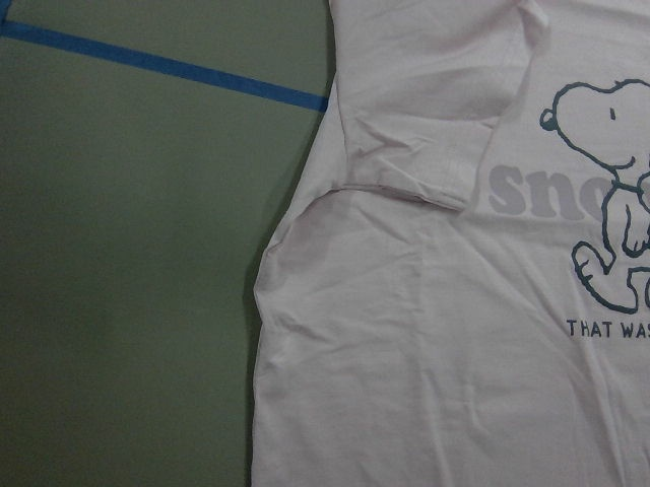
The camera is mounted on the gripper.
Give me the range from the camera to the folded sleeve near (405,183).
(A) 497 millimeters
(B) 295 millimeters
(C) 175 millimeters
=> (B) 295 millimeters
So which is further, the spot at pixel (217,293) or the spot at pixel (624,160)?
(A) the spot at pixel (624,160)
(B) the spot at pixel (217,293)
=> (A) the spot at pixel (624,160)
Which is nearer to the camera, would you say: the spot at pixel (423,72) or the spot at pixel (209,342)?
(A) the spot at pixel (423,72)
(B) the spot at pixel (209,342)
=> (B) the spot at pixel (209,342)
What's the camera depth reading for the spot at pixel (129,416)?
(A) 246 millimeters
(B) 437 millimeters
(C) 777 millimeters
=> (A) 246 millimeters
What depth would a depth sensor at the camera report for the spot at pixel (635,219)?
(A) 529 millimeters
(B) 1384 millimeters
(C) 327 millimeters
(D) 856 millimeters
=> (C) 327 millimeters
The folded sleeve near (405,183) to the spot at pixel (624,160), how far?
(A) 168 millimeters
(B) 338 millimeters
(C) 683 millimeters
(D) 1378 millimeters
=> (A) 168 millimeters
